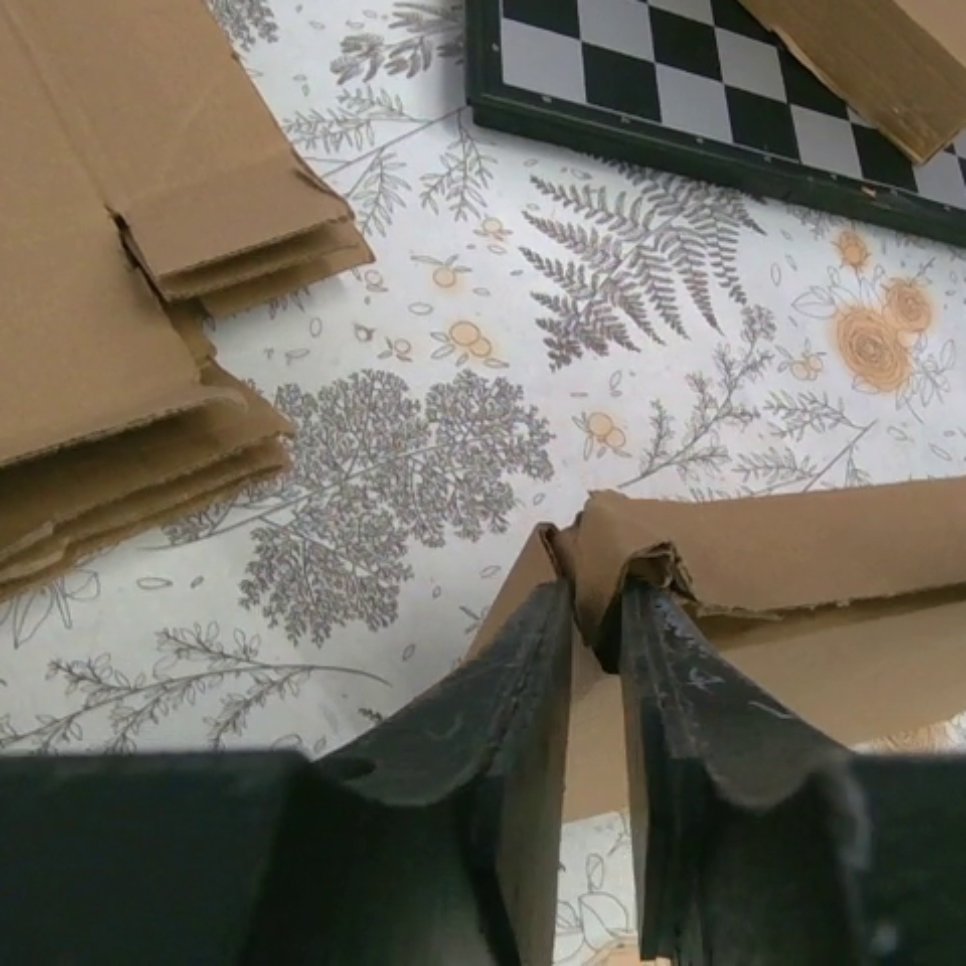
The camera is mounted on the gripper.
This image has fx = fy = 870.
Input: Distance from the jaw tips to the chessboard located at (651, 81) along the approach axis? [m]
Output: 0.30 m
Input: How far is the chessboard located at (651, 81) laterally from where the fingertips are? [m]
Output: 0.02 m right
